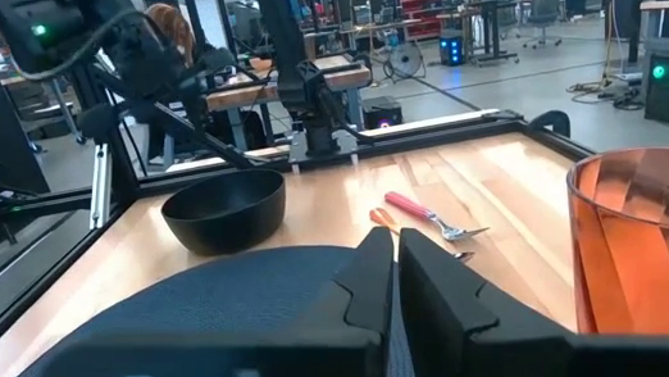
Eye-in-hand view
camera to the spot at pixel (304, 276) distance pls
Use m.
0.444
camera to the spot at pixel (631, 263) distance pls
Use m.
0.164
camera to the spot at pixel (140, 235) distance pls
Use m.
0.638
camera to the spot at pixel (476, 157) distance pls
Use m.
0.713
